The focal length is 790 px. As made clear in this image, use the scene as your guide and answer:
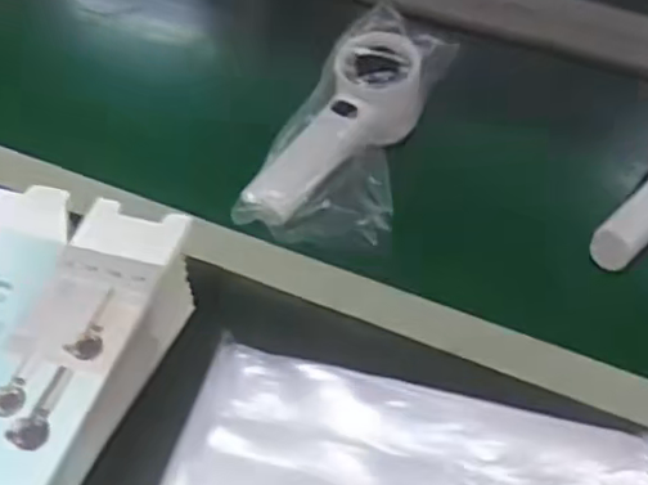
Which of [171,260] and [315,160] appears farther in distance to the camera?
[315,160]

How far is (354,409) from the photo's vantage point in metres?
0.394

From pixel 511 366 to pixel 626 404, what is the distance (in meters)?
0.061

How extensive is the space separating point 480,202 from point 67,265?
0.275 meters

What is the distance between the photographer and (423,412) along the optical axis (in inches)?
15.53

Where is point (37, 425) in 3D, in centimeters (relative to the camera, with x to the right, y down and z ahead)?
(-12.6, 8.1, 34.5)

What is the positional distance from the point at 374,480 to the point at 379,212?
194 mm

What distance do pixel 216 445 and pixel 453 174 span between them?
0.880ft

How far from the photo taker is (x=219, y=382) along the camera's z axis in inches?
15.69

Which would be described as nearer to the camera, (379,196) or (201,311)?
(201,311)

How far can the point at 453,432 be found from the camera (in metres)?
0.384

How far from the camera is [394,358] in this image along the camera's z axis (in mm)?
438

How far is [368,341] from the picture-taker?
0.442 m

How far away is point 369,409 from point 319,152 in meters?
0.179

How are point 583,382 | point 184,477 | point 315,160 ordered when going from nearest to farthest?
point 184,477 → point 583,382 → point 315,160

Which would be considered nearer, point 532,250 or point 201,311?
point 201,311

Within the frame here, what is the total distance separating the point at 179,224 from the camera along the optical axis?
0.418 meters

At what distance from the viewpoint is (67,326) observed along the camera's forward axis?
0.380 metres

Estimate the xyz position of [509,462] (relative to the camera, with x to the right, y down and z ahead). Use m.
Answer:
(0.088, 0.104, 0.369)

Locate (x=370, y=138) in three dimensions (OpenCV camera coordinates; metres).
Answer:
(0.030, -0.066, 0.510)

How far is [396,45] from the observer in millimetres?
522

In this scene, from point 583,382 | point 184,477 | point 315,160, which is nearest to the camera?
point 184,477

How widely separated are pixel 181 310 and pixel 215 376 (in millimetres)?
51
